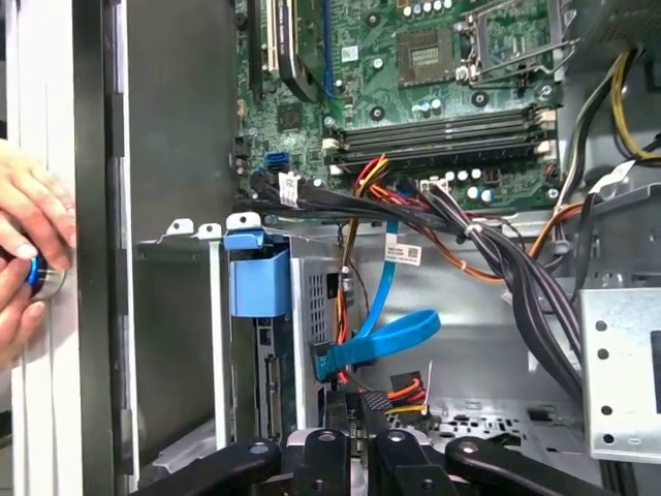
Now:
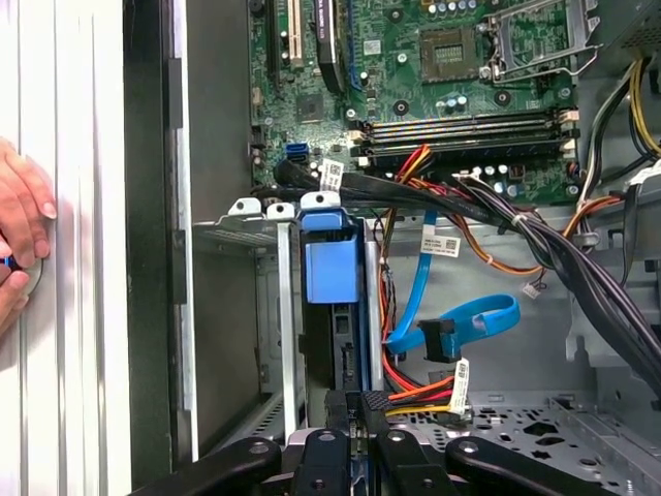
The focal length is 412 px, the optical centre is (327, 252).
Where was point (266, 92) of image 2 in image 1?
[251, 103]
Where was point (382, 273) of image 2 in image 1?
[343, 281]
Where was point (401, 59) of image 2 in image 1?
[377, 64]
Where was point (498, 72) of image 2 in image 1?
[474, 73]
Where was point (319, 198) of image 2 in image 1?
[242, 219]
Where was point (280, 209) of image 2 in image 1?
[209, 229]
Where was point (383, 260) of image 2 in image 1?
[345, 269]
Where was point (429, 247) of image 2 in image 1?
[392, 255]
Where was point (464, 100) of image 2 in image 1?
[438, 104]
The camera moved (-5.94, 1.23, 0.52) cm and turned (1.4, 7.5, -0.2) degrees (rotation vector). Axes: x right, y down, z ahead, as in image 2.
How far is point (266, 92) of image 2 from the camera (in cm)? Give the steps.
Same point in image 1: (251, 103)
Lens distortion: small
Without the rotation = (251, 103) rotated by (-1.4, -7.5, 0.2) degrees = (195, 109)
Shift in x = 195 - 266 = -71 px
Pixels from centre = 195 - 327 = -132 px
Depth = (focal length * move right - pixels from centre * move ahead) / shift = (412 * (-5.94) - (-132) * 0.52) / (-71) = (-2447.28 - (-68.64)) / (-71) = -2378.64 / (-71) = 33.5 cm
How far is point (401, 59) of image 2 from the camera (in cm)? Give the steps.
Same point in image 1: (377, 64)
Lens distortion: small
Without the rotation = (377, 64) rotated by (-1.4, -7.5, 0.2) degrees = (323, 77)
Shift in x = 323 - 401 = -78 px
Pixels from centre = 323 - 327 = -4 px
Depth = (focal length * move right - pixels from centre * move ahead) / shift = (412 * (-5.94) - (-4) * 0.52) / (-78) = (-2447.28 - (-2.08)) / (-78) = -2445.2 / (-78) = 31.3 cm
